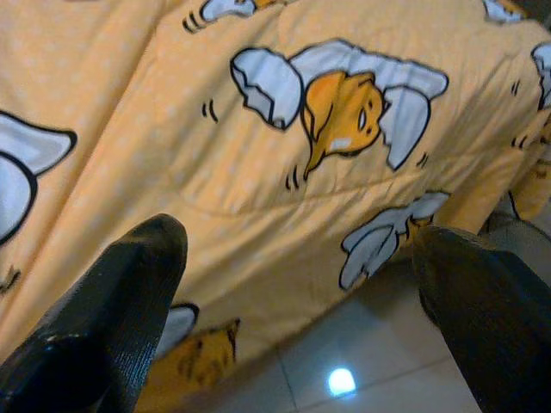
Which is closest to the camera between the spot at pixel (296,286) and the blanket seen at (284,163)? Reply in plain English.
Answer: Closer: the blanket seen at (284,163)
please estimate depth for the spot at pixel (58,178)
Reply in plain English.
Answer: Depth: 29.0 centimetres.
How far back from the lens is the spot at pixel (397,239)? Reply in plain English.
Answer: About 62.4 centimetres.
